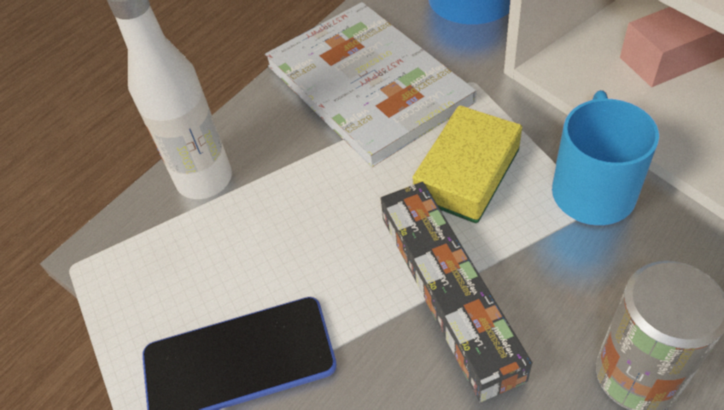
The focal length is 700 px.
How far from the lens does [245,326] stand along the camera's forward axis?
1.996ft

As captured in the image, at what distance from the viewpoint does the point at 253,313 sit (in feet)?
2.020

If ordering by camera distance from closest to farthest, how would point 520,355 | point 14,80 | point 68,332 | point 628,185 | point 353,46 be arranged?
point 520,355 < point 628,185 < point 353,46 < point 68,332 < point 14,80

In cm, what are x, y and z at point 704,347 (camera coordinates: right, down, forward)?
(22.1, 9.2, 45.1)

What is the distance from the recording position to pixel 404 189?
2.120ft

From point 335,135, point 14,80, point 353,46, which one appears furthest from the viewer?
point 14,80

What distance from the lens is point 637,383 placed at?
0.506 metres

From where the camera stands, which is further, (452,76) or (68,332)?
(68,332)

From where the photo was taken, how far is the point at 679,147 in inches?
26.79

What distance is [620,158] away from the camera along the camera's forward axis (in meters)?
0.670

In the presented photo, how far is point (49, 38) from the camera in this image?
2.025m

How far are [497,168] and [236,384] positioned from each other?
0.304 metres

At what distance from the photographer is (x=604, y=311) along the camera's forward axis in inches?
23.54

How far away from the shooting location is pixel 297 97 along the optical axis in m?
0.791

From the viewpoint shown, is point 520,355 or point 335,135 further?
point 335,135

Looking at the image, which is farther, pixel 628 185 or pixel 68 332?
pixel 68 332

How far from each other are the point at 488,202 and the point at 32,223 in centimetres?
128.8

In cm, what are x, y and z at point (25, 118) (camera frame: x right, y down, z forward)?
(-88.1, -22.7, 182.7)

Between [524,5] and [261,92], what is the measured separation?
304 mm

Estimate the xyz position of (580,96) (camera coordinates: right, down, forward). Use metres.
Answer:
(0.229, -0.114, 0.734)

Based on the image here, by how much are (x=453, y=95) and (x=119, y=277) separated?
38.3 centimetres

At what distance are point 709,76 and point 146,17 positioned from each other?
56.5cm

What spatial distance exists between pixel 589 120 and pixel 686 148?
11.3 cm
